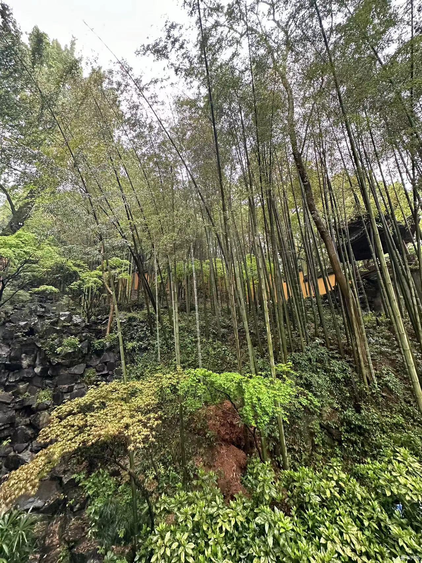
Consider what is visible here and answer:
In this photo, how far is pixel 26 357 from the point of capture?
5.63 m

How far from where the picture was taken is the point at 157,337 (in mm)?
6020

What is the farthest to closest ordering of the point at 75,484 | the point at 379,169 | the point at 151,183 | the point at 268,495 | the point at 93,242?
the point at 93,242 > the point at 151,183 > the point at 379,169 > the point at 75,484 > the point at 268,495

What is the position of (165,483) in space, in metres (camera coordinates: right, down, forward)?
(-0.67, 2.99, 3.15)

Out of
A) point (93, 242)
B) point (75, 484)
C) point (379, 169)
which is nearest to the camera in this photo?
point (75, 484)

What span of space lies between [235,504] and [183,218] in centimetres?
507

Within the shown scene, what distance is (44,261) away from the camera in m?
6.44

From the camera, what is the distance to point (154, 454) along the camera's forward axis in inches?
138

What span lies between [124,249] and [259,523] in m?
7.43

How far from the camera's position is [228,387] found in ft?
9.16

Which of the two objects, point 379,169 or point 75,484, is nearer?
point 75,484

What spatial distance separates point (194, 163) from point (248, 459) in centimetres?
629

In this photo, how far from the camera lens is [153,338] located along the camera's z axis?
655cm

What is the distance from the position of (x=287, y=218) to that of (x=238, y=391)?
476 centimetres

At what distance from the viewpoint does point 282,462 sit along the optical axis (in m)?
3.05

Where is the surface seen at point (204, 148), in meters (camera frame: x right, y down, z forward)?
(-0.16, -3.35, 5.35)

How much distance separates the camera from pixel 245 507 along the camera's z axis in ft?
7.32

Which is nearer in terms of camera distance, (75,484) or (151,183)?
(75,484)

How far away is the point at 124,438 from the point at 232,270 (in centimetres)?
360

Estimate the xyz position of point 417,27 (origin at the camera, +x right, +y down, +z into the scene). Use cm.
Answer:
(279, -343, 288)

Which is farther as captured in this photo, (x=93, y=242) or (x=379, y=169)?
(x=93, y=242)

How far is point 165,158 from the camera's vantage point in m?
5.84

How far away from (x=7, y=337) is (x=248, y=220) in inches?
299
